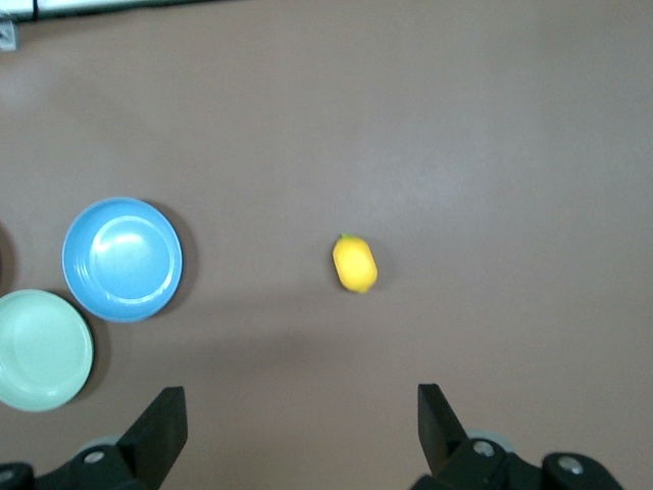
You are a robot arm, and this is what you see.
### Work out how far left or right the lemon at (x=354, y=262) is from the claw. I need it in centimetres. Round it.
Right: 5 centimetres.

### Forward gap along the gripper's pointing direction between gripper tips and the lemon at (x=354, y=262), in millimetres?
About 404 millimetres.

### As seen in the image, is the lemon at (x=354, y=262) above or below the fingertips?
Above.

